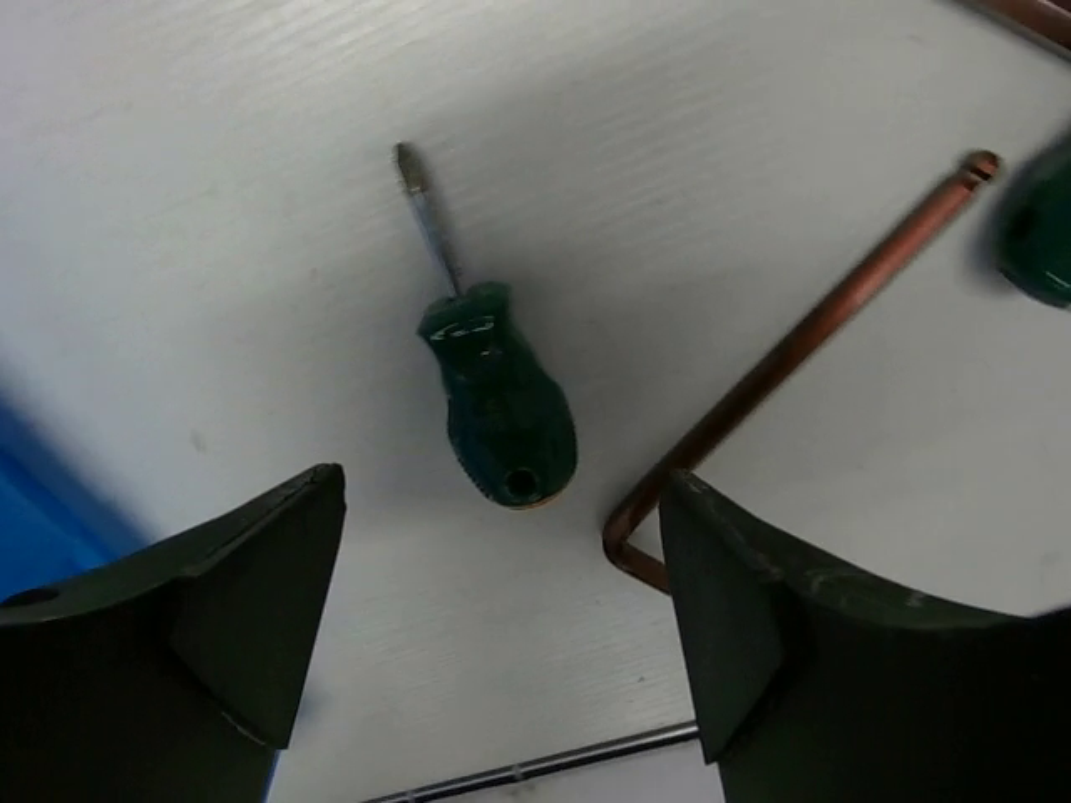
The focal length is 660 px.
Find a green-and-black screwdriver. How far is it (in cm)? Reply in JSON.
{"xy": [511, 430], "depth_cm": 17.0}
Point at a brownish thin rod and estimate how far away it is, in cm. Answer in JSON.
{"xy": [942, 204], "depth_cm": 16.8}
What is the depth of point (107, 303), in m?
0.177
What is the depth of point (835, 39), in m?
0.151
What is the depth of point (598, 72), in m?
0.153
